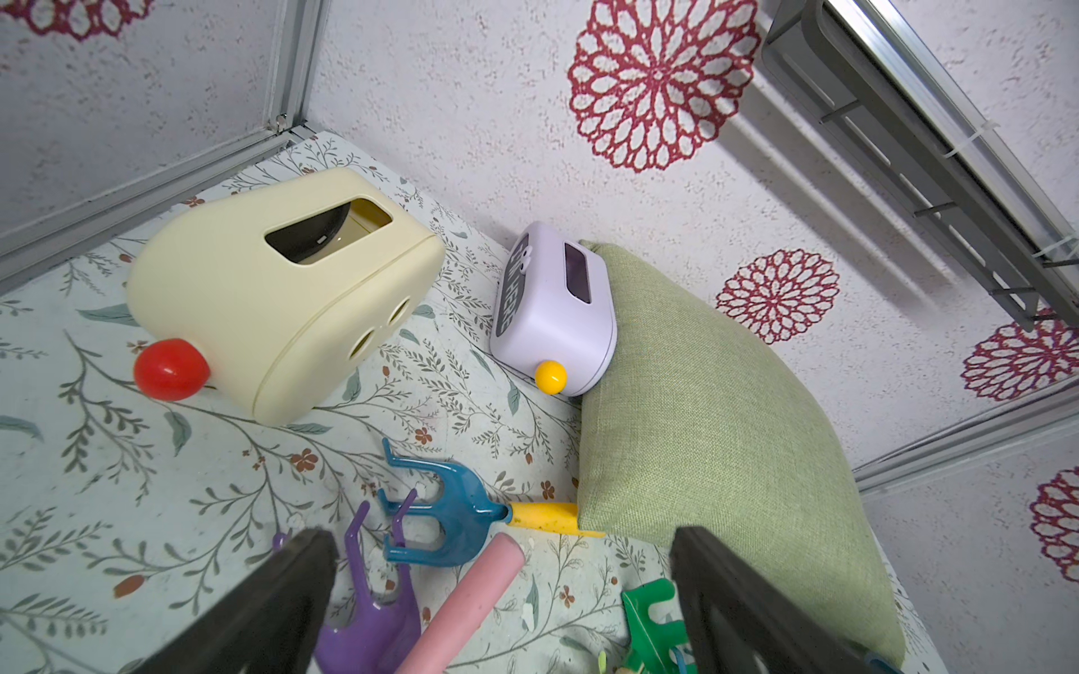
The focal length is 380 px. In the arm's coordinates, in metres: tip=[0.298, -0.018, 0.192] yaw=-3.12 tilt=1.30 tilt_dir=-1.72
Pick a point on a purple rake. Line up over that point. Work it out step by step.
Purple rake: pixel (374, 629)
Where the gripper would land: (342, 644)
Gap right in the image ≈ 0.016 m
Gap up in the image ≈ 0.009 m
Image right, in the arm's axes = (cos(yaw), sin(yaw)) = (cos(-3.12), sin(-3.12)) = (-1.000, -0.022)
Image up, in the arm's axes = (-sin(yaw), cos(yaw)) = (0.022, -1.000)
Move = gap right × image right + gap up × image up = 0.016 × (-1.000, -0.022) + 0.009 × (0.022, -1.000) = (-0.016, -0.009) m
Target = tip + move = (0.298, -0.018) + (-0.016, -0.009) = (0.282, -0.027) m
Length of the move = √((-0.016)² + (-0.009)²) = 0.018 m
Already lined up (within 0.02 m)? 0.018 < 0.02, so yes
